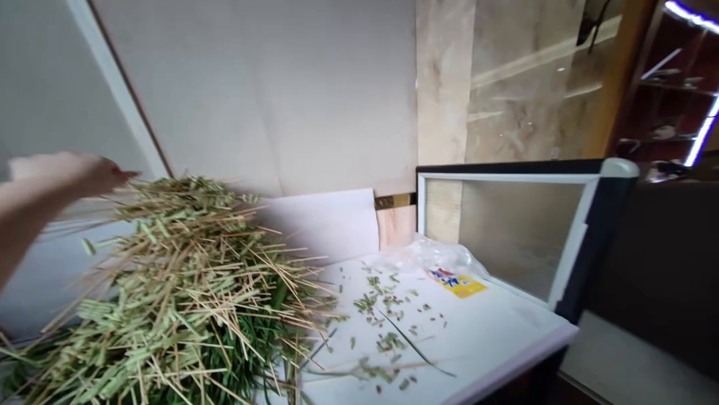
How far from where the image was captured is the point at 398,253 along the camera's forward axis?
84.5 cm

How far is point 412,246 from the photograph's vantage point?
0.73 metres

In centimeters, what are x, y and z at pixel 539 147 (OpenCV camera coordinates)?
(65.7, -26.3, 80.5)

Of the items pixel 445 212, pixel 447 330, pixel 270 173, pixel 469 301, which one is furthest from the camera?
pixel 445 212

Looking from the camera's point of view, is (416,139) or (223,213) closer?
(223,213)

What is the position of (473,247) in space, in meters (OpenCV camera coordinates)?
(0.444, 0.234, 0.812)

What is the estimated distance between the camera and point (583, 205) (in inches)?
15.62

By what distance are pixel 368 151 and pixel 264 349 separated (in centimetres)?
74.5

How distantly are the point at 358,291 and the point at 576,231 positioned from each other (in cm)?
54.8

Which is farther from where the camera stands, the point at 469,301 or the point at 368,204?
the point at 368,204

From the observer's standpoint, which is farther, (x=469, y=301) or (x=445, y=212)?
(x=445, y=212)

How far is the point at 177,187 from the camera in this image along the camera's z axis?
479 millimetres

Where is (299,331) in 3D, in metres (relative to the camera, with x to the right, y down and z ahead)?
(-0.135, 0.381, 0.444)

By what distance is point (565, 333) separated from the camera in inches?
16.62

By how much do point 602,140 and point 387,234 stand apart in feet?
4.68

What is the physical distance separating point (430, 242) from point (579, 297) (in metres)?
0.38

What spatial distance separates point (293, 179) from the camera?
712 millimetres

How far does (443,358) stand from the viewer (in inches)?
14.58

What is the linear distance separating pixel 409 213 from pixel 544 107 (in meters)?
0.64

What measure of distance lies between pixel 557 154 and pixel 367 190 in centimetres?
112.2

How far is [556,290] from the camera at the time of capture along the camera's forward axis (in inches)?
18.52

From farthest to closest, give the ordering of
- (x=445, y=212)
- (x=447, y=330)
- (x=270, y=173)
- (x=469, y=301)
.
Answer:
(x=445, y=212) > (x=270, y=173) > (x=469, y=301) > (x=447, y=330)

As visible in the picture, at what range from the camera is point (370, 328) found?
461 millimetres
